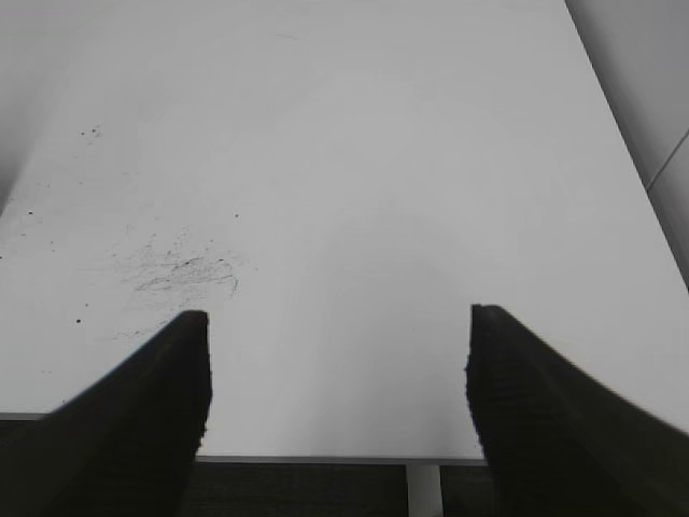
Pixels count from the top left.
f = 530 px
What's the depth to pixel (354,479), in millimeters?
1226 millimeters from the camera.
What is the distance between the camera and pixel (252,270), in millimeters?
I'd estimate 411 millimeters.
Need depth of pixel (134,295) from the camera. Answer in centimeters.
Estimated at 39.6 centimeters.
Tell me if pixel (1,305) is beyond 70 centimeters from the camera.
Nope.
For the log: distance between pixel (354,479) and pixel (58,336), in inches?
It's about 39.6 inches.
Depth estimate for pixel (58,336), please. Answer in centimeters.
Maybe 37.4 centimeters.
